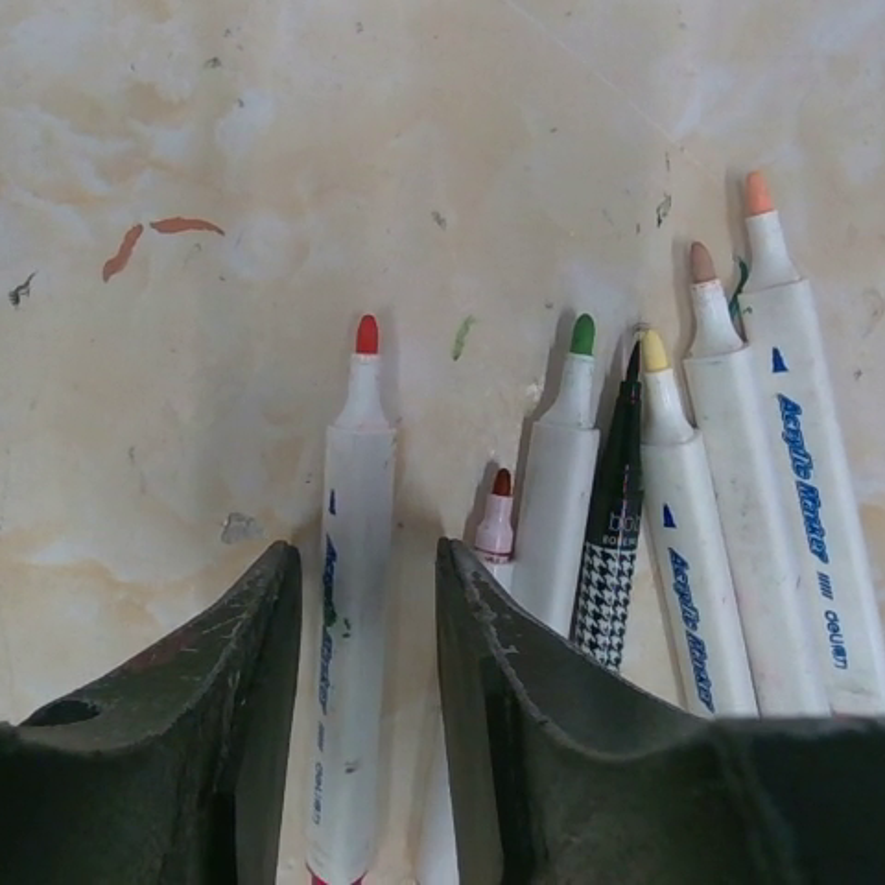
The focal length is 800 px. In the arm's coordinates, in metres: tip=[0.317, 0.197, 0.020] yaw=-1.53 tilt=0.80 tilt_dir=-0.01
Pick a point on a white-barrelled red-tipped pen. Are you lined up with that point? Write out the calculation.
White-barrelled red-tipped pen: at (356, 498)
Where the gripper would land if lowered vertically: (370, 557)
Offset right in the image ~ -0.003 m
Offset up in the image ~ 0.011 m
Image right, in the arm's axes = (cos(yaw), sin(yaw)) = (cos(-1.53), sin(-1.53)) = (0.041, -0.999)
Image up, in the arm's axes = (-sin(yaw), cos(yaw)) = (0.999, 0.041)
Move = offset right * image right + offset up * image up = -0.003 * (0.041, -0.999) + 0.011 * (0.999, 0.041) = (0.011, 0.003) m
Target = tip + move = (0.317, 0.197) + (0.011, 0.003) = (0.328, 0.200) m
Length of the move = sqrt(0.011**2 + 0.003**2) = 0.011 m
Lined up (within 0.02 m)? 0.011 < 0.02, so yes
